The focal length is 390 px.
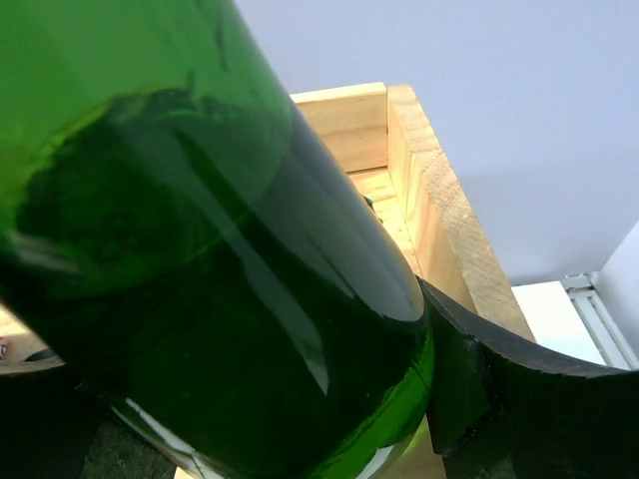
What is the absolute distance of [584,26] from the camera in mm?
349

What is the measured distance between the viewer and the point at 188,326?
0.197 ft

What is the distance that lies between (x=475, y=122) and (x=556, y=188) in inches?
6.92

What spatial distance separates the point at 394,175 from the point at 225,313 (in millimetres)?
189

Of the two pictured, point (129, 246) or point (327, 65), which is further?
point (327, 65)

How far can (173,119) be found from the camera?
60mm

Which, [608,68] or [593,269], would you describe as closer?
[608,68]

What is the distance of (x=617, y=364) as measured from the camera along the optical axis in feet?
1.94

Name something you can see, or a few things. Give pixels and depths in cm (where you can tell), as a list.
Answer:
- green glass bottle (200, 259)
- top board (439, 200): 16.7 cm

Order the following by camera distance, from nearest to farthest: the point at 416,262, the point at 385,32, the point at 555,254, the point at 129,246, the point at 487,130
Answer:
1. the point at 129,246
2. the point at 416,262
3. the point at 385,32
4. the point at 487,130
5. the point at 555,254

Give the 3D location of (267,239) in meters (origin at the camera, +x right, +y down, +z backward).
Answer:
(-0.011, 0.000, -0.068)

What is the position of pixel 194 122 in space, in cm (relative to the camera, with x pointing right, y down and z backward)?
(-2.1, -1.8, -6.2)

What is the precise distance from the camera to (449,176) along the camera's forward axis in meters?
0.17

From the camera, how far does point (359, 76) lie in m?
0.37

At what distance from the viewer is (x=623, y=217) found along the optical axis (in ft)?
1.87

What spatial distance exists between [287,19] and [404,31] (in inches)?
4.07

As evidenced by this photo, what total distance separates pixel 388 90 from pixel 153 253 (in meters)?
0.20

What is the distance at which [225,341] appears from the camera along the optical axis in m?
0.06
